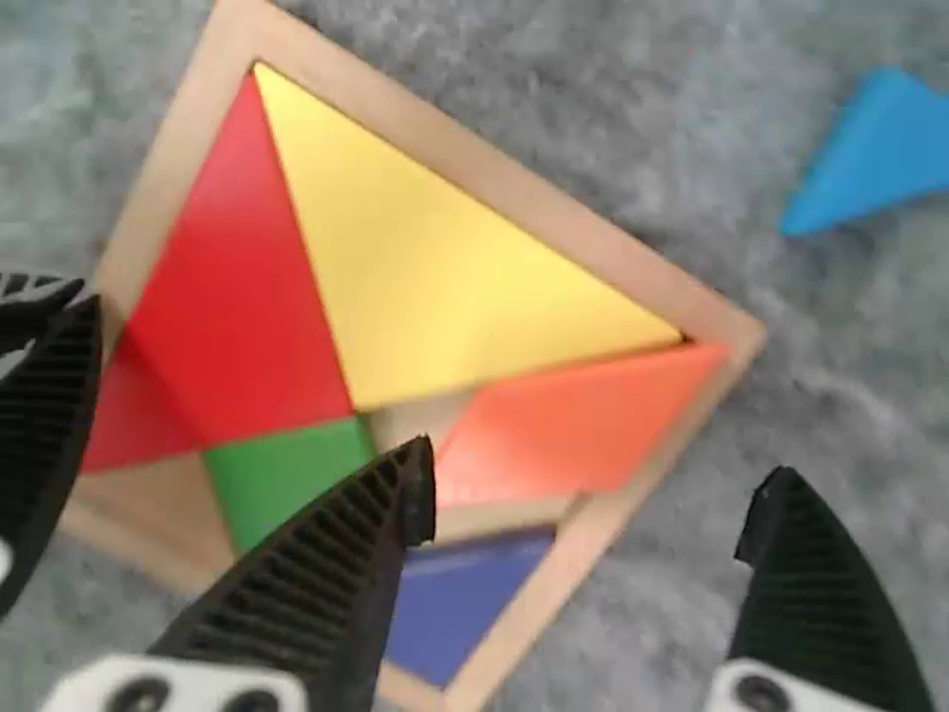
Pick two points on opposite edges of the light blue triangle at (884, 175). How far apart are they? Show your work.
Physical size ≈ 2.1 cm
Edge pixels: (826, 139), (917, 195)
Size in the image = √((917 − 826)² + (195 − 139)²) = 107 px
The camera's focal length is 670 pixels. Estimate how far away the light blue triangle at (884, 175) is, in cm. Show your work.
Distance = focal length × physical size / size in the image = 670 × 2.1 / 107 = 13.1 cm
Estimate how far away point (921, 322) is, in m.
0.146
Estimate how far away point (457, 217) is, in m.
0.139
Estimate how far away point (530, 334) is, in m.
0.145
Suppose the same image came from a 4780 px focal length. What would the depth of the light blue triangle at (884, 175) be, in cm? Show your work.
Distance = focal length × physical size / size in the image = 4780 × 2.1 / 107 = 93.8 cm
